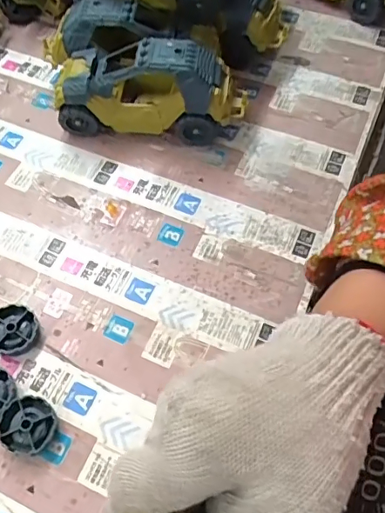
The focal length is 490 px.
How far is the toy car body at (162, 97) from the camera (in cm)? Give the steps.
Edge pixels: (54, 84), (247, 99)
Real size: about 17.7 cm
Size in the image = sqrt((247 - 54)^2 + (99 - 84)^2) = 194 px
Depth = focal length * real size / size in the image = 490 * 17.7 / 194 = 44.7 cm
